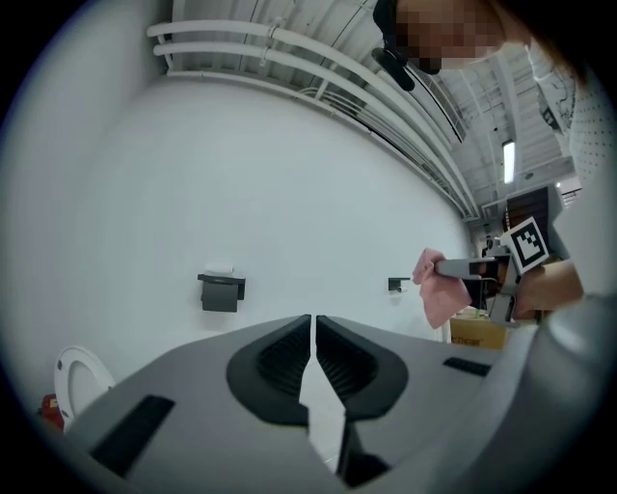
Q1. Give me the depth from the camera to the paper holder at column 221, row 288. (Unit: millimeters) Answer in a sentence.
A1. In camera coordinates, the paper holder at column 221, row 288 has a depth of 474 millimeters.

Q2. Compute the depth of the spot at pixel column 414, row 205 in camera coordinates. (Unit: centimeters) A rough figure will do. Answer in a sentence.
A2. The distance from the camera to the spot at pixel column 414, row 205 is 142 centimeters.

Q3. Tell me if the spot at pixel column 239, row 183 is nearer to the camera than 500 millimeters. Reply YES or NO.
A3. NO

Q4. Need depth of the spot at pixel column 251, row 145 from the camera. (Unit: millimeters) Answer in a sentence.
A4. The spot at pixel column 251, row 145 is at a depth of 728 millimeters.

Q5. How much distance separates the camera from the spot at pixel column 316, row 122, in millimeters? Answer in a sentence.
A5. Seen from the camera, the spot at pixel column 316, row 122 lies at a depth of 1009 millimeters.

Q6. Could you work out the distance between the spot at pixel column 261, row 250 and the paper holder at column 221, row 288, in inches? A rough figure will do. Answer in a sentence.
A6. The straight-line distance between the spot at pixel column 261, row 250 and the paper holder at column 221, row 288 is 10 inches.

